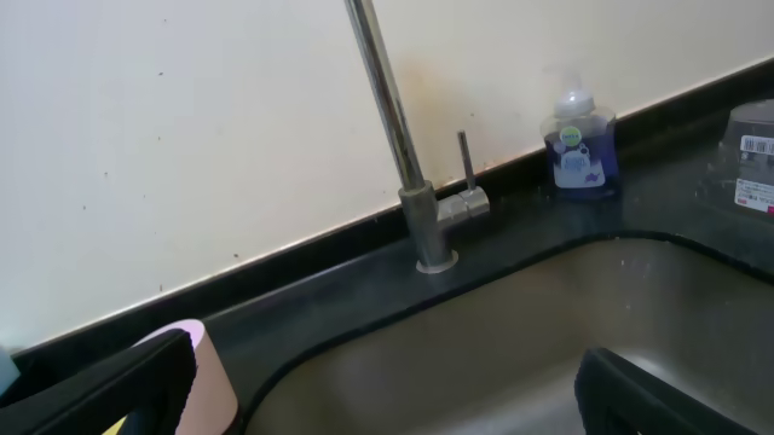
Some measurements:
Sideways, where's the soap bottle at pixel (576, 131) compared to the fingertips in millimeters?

214 mm right

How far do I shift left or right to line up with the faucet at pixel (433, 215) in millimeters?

45 mm right

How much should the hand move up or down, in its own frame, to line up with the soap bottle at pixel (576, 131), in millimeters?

48 mm down

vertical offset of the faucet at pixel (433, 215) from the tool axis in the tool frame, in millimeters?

118 mm down

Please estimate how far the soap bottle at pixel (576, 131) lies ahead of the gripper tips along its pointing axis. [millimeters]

about 386 mm

